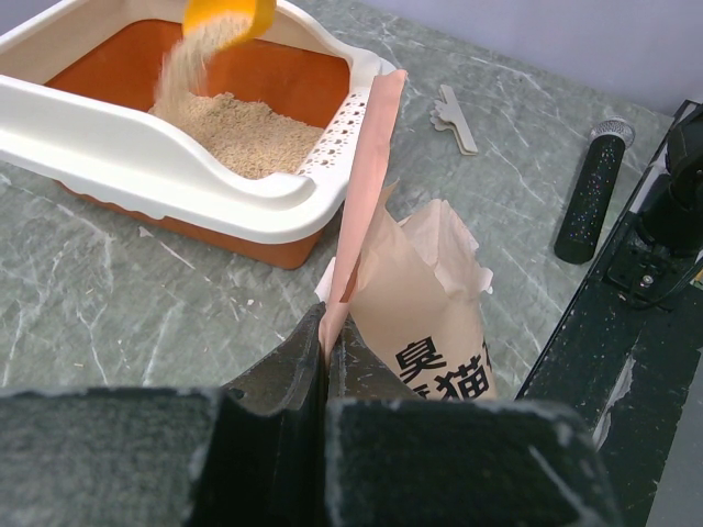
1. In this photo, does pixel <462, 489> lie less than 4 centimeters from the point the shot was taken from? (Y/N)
Y
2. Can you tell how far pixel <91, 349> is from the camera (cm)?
40.6 centimeters
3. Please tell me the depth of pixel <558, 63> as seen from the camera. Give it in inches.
27.3 inches
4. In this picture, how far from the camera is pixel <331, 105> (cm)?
53.9 centimeters
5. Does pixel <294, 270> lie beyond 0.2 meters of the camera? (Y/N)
Y
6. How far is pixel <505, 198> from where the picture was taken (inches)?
20.4 inches
